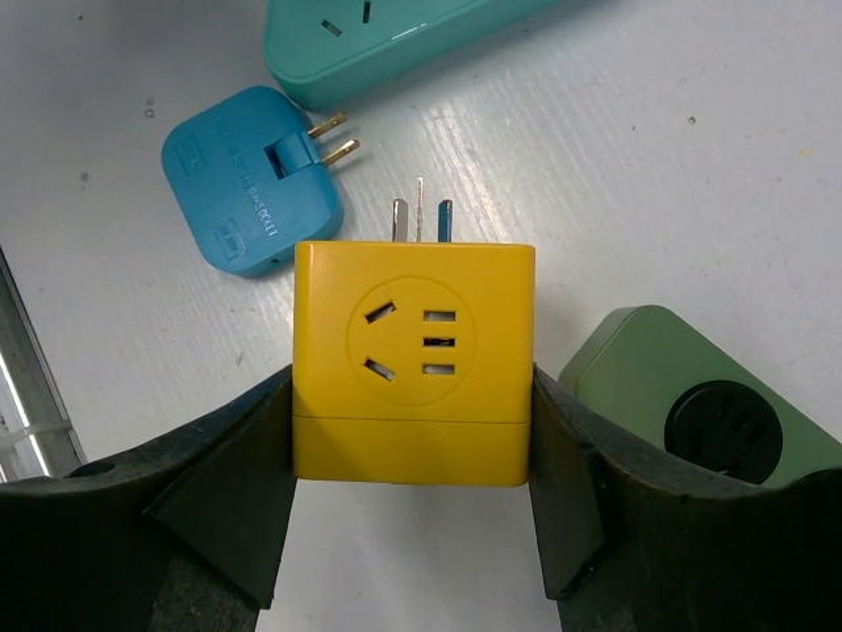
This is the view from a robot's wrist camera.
Query: How wide does the hand have to open to take the socket block @ column 413, row 335?
Result: Approx. 57 millimeters.
Query: Which sits in front relative to the camera, the teal power strip or the socket block @ column 413, row 335?
Result: The socket block.
